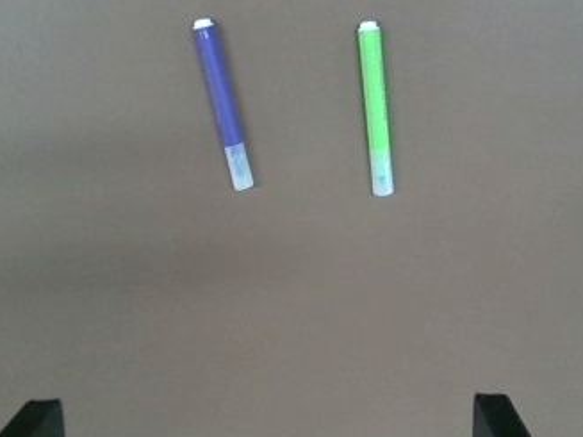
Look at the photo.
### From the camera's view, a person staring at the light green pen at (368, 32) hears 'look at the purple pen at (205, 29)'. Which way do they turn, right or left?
Left.

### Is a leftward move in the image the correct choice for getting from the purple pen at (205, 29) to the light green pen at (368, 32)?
No.

